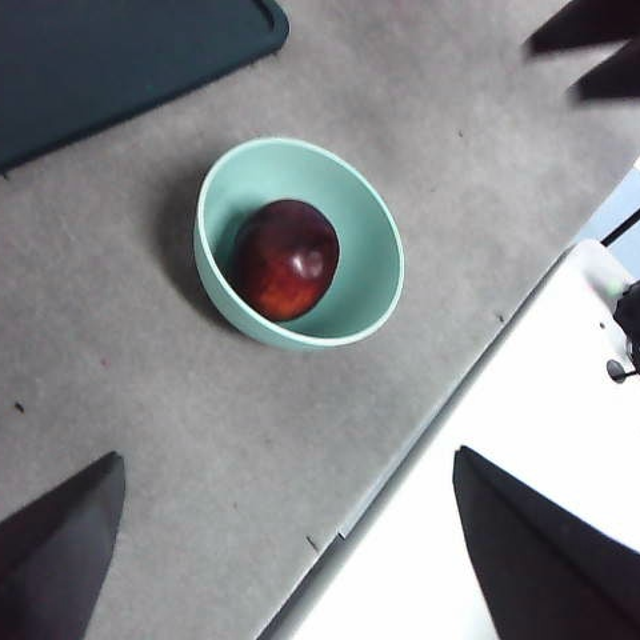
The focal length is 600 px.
Q: For the plum, what's the left/right correction for the gripper? Answer in m.
A: 0.003 m left
Q: For the tray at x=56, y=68, what's the left/right correction for the gripper?
Options: 0.136 m left | 0.136 m right
A: 0.136 m left
Q: For the bowl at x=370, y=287, what's the left/right correction for the gripper?
Options: 0.044 m right | 0.044 m left
A: 0.044 m right
Q: Determine, in the wrist camera frame, whether the TCP must shift up or down to point straight at the tray.
Options: up | down
A: up
Q: Report the distance the plum lies ahead of the fingertips along the gripper's heading.
Options: 0.421 m | 0.197 m
A: 0.197 m
